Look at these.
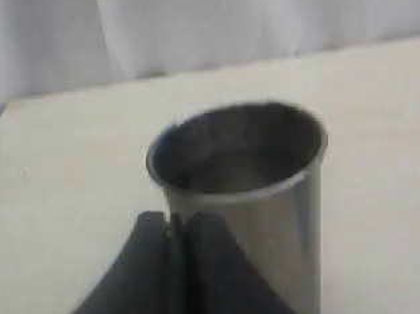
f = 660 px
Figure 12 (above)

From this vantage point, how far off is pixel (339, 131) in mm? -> 539 millimeters
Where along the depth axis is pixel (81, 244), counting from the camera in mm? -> 479 millimeters
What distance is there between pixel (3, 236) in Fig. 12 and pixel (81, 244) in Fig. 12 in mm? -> 72 millimeters
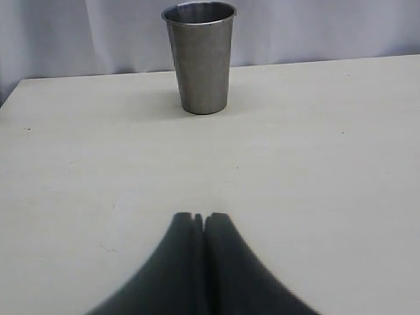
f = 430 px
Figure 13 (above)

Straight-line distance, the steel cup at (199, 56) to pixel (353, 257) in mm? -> 286 millimeters
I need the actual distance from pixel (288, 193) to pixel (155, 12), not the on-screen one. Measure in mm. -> 365 millimeters
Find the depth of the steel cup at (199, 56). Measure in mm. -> 511 millimeters
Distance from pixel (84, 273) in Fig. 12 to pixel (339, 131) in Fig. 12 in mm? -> 231 millimeters
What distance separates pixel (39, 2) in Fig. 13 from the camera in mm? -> 619 millimeters
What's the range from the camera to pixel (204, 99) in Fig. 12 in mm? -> 639 millimeters
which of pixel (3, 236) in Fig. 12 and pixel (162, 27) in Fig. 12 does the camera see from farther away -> pixel (162, 27) in Fig. 12
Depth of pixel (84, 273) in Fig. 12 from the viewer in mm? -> 452 millimeters
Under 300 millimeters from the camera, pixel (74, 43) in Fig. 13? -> no
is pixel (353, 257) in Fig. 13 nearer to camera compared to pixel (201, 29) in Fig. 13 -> yes
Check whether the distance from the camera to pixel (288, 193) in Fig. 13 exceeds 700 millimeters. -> no
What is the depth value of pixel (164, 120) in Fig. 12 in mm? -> 618 millimeters
